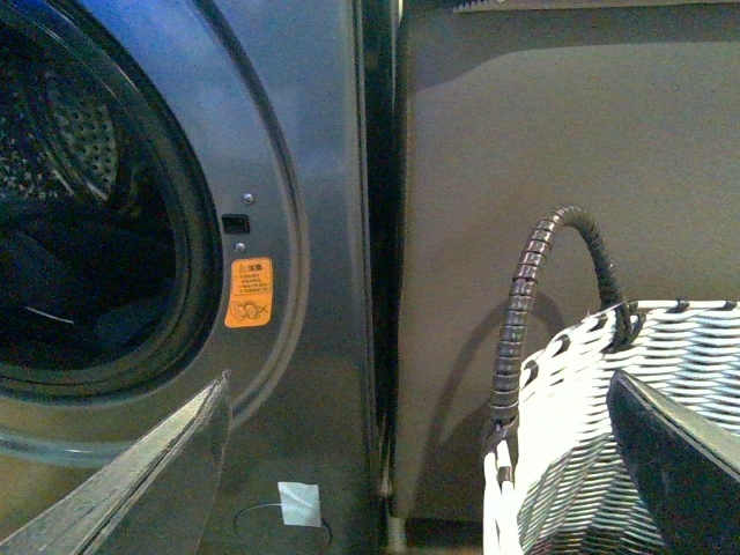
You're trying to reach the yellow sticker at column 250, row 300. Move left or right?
Left, no doubt.
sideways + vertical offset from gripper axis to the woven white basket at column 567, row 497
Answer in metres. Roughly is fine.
It's 0.16 metres right and 0.29 metres down.
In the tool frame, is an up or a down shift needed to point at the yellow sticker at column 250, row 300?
Shift down.
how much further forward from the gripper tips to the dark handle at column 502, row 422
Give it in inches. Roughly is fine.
About 3 inches, forward only.
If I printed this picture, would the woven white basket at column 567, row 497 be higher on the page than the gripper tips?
No.
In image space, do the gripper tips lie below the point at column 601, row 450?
No.
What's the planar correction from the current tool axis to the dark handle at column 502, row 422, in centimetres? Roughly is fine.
Move 5 centimetres right and 9 centimetres down.
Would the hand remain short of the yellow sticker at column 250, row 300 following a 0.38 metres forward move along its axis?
no
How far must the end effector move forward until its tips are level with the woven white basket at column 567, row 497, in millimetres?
172 millimetres.
